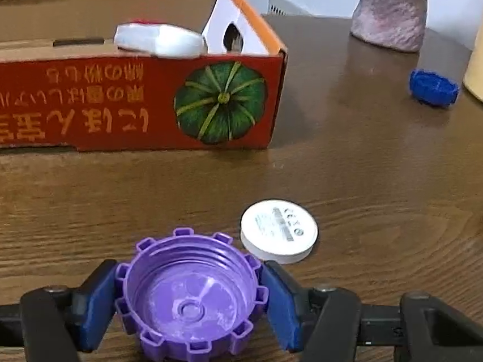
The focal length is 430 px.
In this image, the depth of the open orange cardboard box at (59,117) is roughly 25.9 centimetres.
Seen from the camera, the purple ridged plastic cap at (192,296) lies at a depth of 14.7 centimetres.
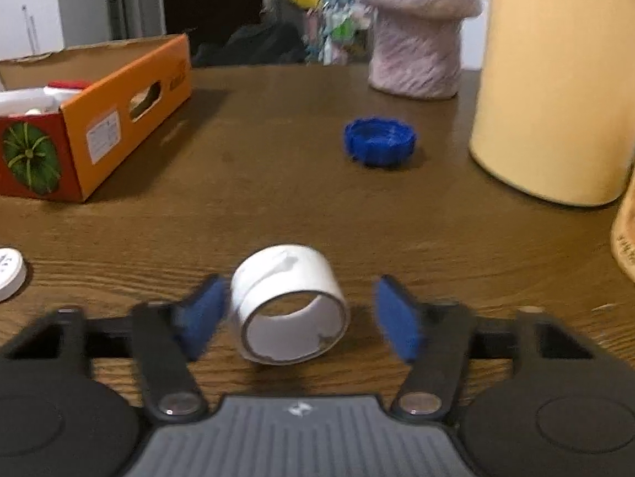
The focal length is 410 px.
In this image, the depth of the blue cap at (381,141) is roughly 30.1 centimetres.
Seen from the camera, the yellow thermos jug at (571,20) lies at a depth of 19.6 centimetres.
